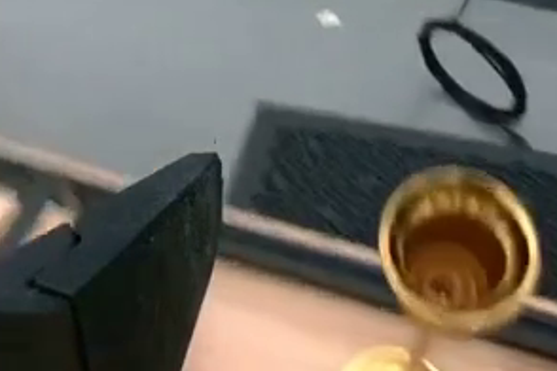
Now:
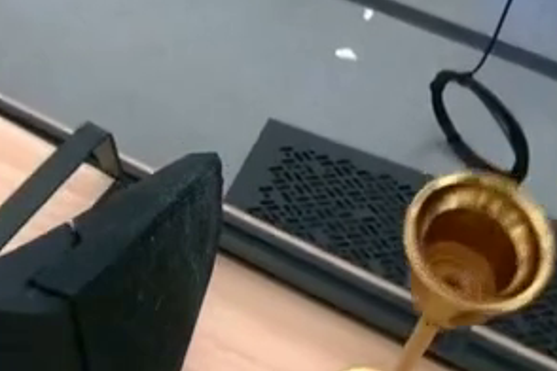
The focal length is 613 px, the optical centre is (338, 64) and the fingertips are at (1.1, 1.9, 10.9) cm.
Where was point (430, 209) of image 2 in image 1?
[405, 220]
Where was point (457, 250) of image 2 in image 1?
[443, 247]
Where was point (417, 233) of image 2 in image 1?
[392, 248]
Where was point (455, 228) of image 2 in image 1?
[437, 229]
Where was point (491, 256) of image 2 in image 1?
[479, 252]
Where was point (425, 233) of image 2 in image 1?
[402, 246]
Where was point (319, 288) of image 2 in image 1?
[328, 277]
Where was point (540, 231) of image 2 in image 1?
[526, 229]
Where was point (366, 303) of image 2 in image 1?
[378, 286]
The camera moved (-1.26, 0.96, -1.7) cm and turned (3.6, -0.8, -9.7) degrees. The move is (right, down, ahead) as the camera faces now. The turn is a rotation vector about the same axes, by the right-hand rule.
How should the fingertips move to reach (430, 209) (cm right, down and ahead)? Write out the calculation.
Same point in image 1: (405, 220)
Lens distortion: small
With the camera's turn undone = (405, 220) rotated by (-3.6, 0.8, 9.7) degrees = (384, 272)
Shift in y = 272 - 209 = 63 px
Pixels from centre = 272 - 64 = 208 px
Depth = (focal length * move down - pixels from centre * move ahead) / shift = (613 * 0.96 - 208 * (-1.7)) / 63 = (588.48 - (-353.6)) / 63 = 942.08 / 63 = 15.0 cm
Right of the camera = (x - centre x) * depth / focal length = (430 - 338) * 15.0 / 613 = 2.3 cm
Down from the camera = (y - centre y) * depth / focal length = (209 - 64) * 15.0 / 613 = 3.5 cm
From the fingertips = (right, down, depth) - fingertips = (2.3, 3.5, 15.0) - (1.1, 1.9, 10.9) = (1.2, 1.6, 4.1) cm
If I closed now, would that point be between the fingertips? no
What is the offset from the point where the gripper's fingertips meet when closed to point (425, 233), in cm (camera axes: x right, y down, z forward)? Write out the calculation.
Same point in image 1: (402, 246)
Lens distortion: small
With the camera's turn undone = (402, 246) rotated by (-3.6, 0.8, 9.7) degrees = (376, 298)
Shift in y = 298 - 233 = 65 px
Pixels from centre = 298 - 64 = 234 px
Depth = (focal length * move down - pixels from centre * move ahead) / shift = (613 * 0.96 - 234 * (-1.7)) / 65 = (588.48 - (-397.8)) / 65 = 986.28 / 65 = 15.2 cm
Right of the camera = (x - centre x) * depth / focal length = (425 - 338) * 15.2 / 613 = 2.2 cm
Down from the camera = (y - centre y) * depth / focal length = (233 - 64) * 15.2 / 613 = 4.2 cm
From the fingertips = (right, down, depth) - fingertips = (2.2, 4.2, 15.2) - (1.1, 1.9, 10.9) = (1.1, 2.3, 4.3) cm
If I closed now, would that point be between the fingertips? no
